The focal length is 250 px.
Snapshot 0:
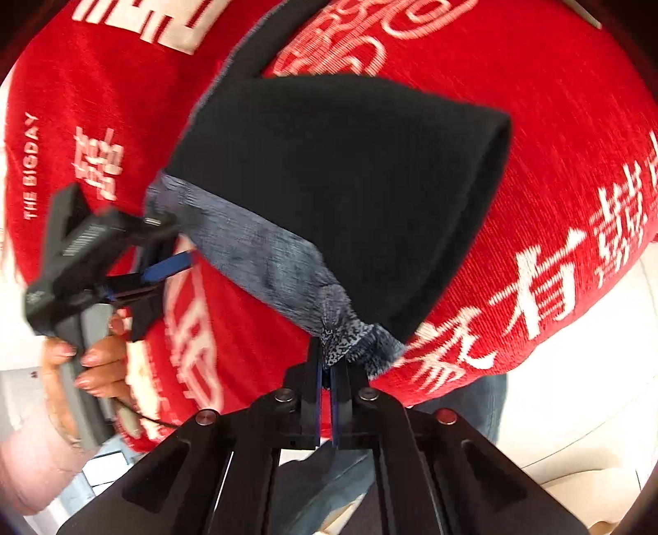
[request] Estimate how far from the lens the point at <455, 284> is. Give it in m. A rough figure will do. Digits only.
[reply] 0.12
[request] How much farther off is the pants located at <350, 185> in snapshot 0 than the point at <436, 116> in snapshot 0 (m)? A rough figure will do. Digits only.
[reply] 0.03
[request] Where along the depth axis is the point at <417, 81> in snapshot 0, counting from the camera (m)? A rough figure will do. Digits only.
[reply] 0.11
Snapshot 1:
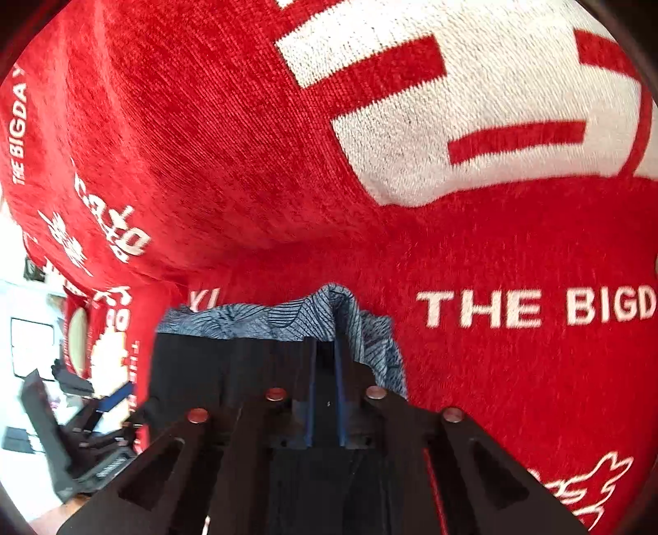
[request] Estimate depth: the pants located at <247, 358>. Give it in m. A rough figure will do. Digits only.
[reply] 0.19
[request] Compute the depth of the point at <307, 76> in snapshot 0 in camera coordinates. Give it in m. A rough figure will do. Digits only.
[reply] 0.14
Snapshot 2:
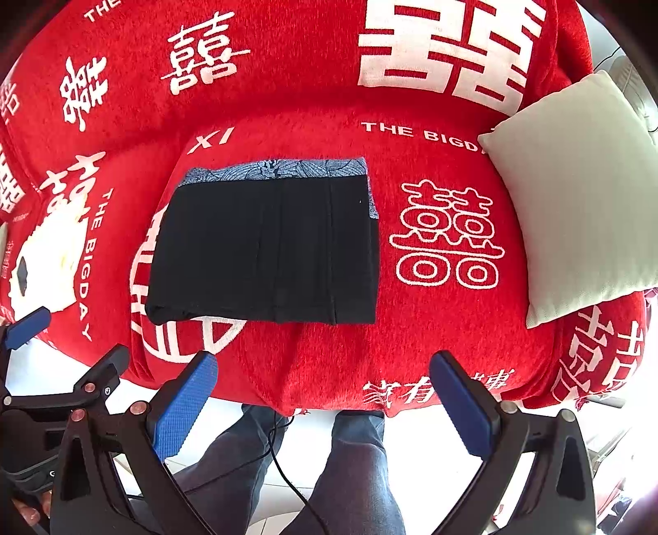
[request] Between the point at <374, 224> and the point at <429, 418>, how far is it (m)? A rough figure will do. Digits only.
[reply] 0.82
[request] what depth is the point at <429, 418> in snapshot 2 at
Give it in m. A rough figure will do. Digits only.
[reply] 0.78
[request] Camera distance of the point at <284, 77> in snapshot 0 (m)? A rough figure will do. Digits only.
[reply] 0.15
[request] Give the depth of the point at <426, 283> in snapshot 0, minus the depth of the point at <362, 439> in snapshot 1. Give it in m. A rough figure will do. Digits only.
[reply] 0.05
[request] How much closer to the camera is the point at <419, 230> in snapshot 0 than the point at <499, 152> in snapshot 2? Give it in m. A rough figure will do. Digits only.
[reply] 0.24
